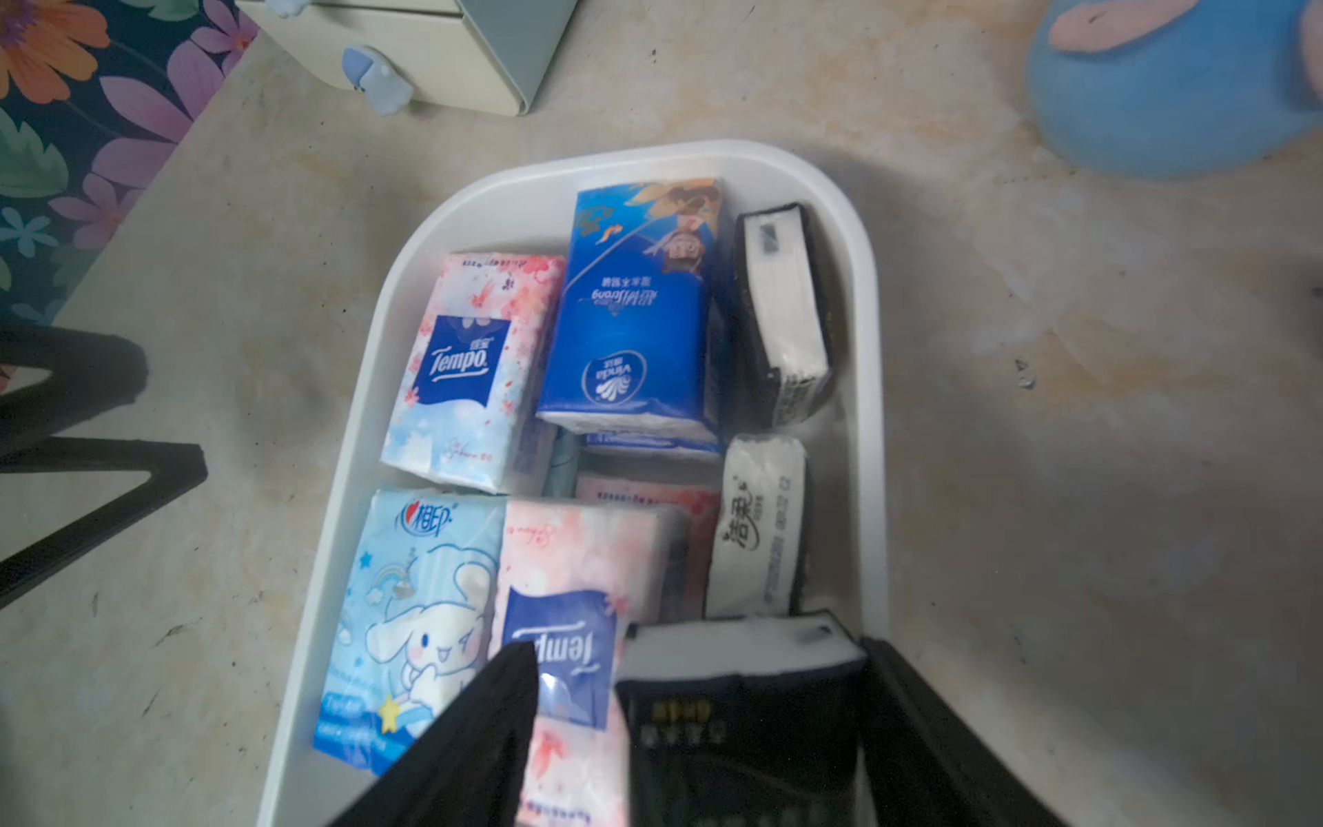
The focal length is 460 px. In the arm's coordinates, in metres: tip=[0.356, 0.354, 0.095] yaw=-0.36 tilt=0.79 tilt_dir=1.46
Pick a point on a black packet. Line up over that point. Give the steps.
Black packet: pixel (736, 716)
Going straight down, the gripper lands at: (678, 670)
Offset right in the picture ≈ 0.013 m
Offset up in the picture ≈ -0.004 m
Picture right, in the arm's axes = (cos(yaw), sin(yaw)) = (cos(-0.36), sin(-0.36)) = (0.936, -0.352)
Picture up, in the arm's axes = (-sin(yaw), cos(yaw)) = (0.352, 0.936)
Move = offset right × picture right + offset up × picture up = 0.013 × (0.936, -0.352) + (-0.004) × (0.352, 0.936) = (0.011, -0.008) m
Target = tip + move = (0.356, 0.354) + (0.011, -0.008) = (0.367, 0.346) m
Length of the move = √(0.011² + (-0.008)²) = 0.014 m
Lined up before the move (within 0.02 m)? 0.014 < 0.02, so yes
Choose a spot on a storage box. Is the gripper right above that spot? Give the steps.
Storage box: pixel (869, 429)
Going straight down, the gripper lands at: (678, 670)
Offset right in the picture ≈ 0.043 m
Offset up in the picture ≈ 0.047 m
Picture right, in the arm's axes = (cos(yaw), sin(yaw)) = (cos(-0.36), sin(-0.36)) = (0.936, -0.352)
Picture up, in the arm's axes = (-sin(yaw), cos(yaw)) = (0.352, 0.936)
Move = offset right × picture right + offset up × picture up = 0.043 × (0.936, -0.352) + 0.047 × (0.352, 0.936) = (0.057, 0.029) m
Target = tip + move = (0.356, 0.354) + (0.057, 0.029) = (0.413, 0.383) m
Length of the move = √(0.057² + 0.029²) = 0.064 m
Lined up (within 0.02 m)? 0.064 ≥ 0.02, so no
